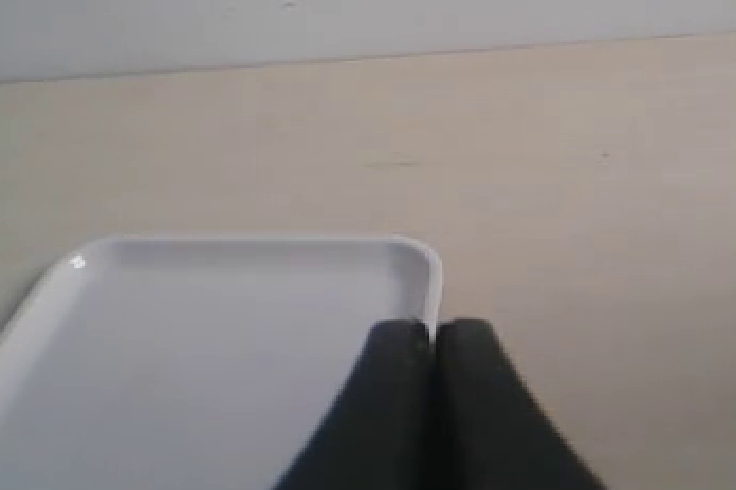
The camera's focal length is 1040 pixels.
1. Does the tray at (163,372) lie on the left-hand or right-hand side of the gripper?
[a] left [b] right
a
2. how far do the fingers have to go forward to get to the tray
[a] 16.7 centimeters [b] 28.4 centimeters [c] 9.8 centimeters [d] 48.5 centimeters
b
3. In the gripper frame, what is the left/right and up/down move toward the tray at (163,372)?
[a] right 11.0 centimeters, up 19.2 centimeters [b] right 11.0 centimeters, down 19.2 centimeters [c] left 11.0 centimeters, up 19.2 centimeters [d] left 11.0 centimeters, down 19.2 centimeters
d
